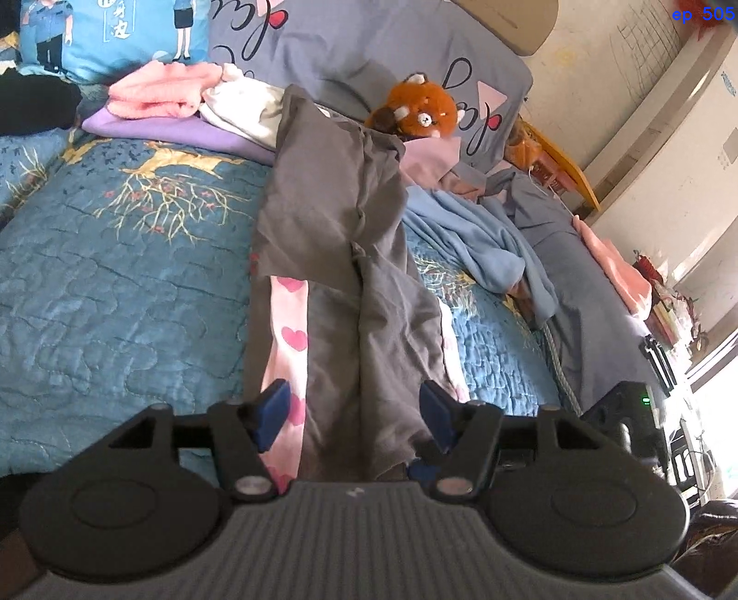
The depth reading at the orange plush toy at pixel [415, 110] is 566 mm.
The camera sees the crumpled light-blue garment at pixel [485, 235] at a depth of 569 mm.
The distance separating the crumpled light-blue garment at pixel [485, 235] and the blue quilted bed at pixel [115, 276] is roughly 554 mm.
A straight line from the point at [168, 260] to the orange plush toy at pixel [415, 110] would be 527 mm long.
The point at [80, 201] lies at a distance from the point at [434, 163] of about 607 mm.
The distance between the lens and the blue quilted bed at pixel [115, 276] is 217 mm.
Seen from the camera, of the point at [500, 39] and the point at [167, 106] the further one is the point at [500, 39].
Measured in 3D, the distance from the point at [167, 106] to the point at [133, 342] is 324 mm.
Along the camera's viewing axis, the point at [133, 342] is 196 mm out.
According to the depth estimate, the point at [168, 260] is 252 mm from the camera.
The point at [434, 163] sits 634 mm from the camera.
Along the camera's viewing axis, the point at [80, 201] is 237 mm out.
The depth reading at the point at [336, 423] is 227 mm.
